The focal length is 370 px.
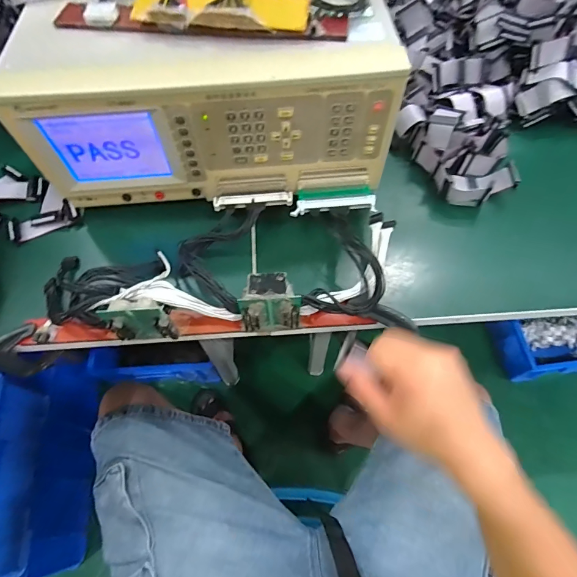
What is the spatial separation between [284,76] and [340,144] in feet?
0.360

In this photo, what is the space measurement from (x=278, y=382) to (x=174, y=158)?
80.3cm

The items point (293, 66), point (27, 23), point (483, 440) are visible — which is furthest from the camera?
point (27, 23)

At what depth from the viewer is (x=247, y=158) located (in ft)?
1.472

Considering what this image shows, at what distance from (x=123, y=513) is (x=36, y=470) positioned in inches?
18.94

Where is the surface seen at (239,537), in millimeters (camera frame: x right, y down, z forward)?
(-62, 316, 469)

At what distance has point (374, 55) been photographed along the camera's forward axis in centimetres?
37.9

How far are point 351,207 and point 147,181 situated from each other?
26.5 cm

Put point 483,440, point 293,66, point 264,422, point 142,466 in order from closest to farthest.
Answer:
point 483,440, point 293,66, point 142,466, point 264,422

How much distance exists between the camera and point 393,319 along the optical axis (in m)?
0.421

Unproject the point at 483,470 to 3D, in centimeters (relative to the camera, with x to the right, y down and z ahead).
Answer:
(15.0, 14.0, 28.5)

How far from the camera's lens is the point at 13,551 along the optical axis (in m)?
0.690

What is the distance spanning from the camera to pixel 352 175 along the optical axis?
487 millimetres

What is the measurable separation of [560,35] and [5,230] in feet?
2.744

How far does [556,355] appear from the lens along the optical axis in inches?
44.91

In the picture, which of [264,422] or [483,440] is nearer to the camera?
[483,440]

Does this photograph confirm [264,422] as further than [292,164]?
Yes

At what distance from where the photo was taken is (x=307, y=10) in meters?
0.383

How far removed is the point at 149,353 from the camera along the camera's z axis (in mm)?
1155

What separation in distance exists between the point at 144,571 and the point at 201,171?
48.8 cm

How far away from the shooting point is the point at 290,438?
41.53 inches

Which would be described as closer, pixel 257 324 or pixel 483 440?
pixel 483 440

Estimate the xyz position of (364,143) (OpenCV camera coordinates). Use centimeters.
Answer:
(9.2, -17.4, 44.6)
